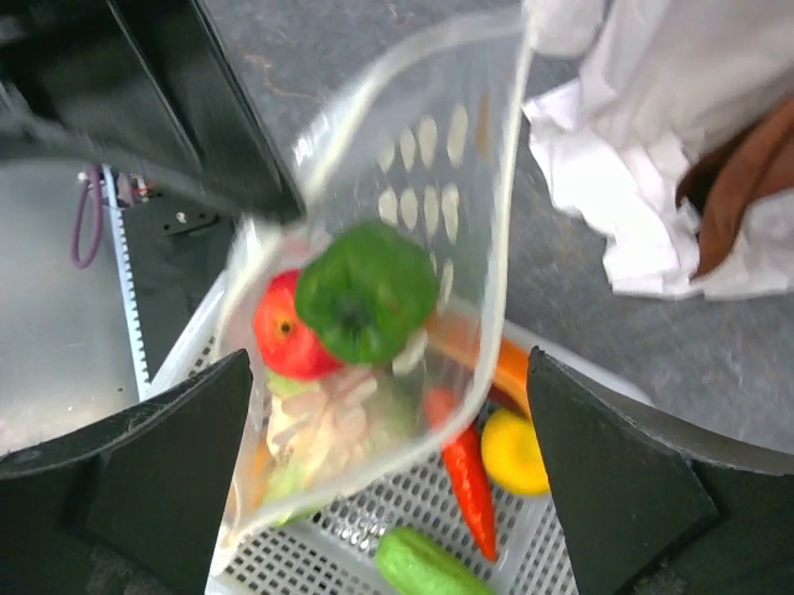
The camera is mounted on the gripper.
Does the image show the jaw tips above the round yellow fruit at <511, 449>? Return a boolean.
True.
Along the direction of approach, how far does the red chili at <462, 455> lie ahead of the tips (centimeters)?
Roughly 8.2cm ahead of the tips.
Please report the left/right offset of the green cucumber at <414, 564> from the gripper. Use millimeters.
Something like 18mm to the right.
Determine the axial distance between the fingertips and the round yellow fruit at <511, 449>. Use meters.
0.075m or so.
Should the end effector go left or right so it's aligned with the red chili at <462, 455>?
Right!
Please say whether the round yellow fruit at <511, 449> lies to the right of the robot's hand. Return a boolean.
true
